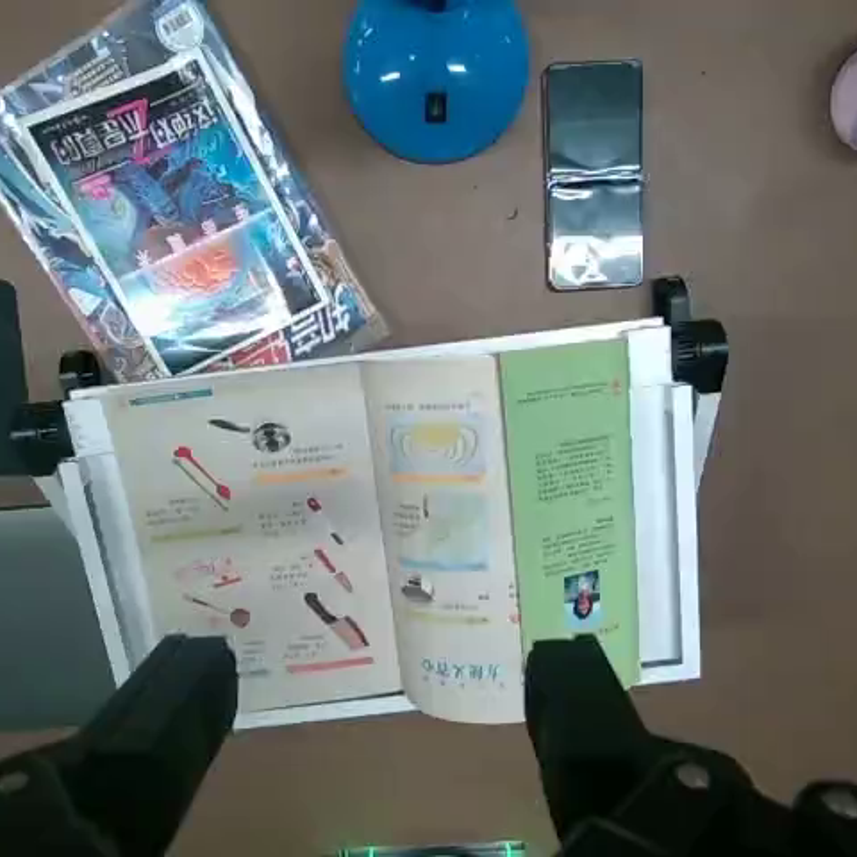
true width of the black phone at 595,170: 3.0 in
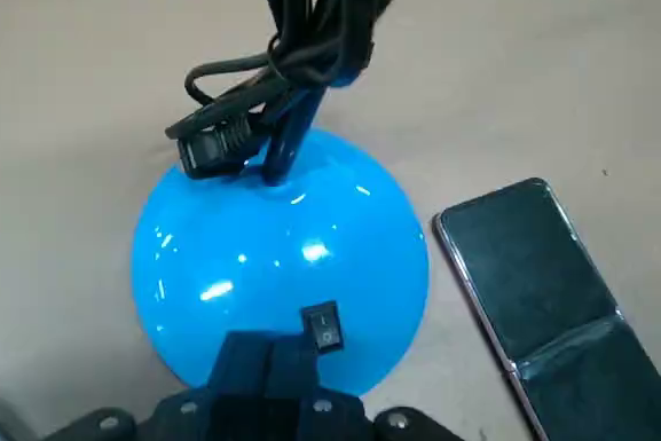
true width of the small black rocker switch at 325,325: 0.6 in
